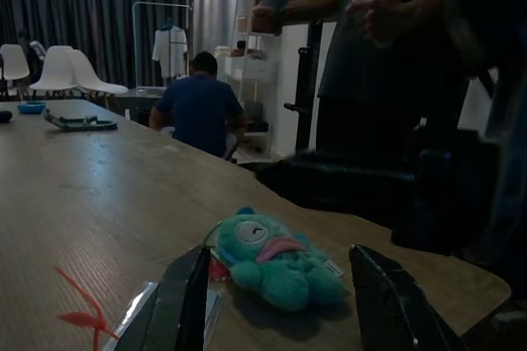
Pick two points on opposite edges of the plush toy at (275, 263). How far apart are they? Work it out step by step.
Actual size ≈ 11.8 cm
Endpoints: (217, 229), (340, 301)
Apparent size = √((340 - 217)² + (301 - 229)²) = 143 px
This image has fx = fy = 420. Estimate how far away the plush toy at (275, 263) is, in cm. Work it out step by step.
Distance = focal length × actual size / apparent size = 420 × 11.8 / 143 = 34.7 cm
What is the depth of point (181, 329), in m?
0.074
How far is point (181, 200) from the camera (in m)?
0.529
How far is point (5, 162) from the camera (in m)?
0.621
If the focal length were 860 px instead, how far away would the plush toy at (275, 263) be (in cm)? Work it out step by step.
Distance = focal length × actual size / apparent size = 860 × 11.8 / 143 = 71.0 cm
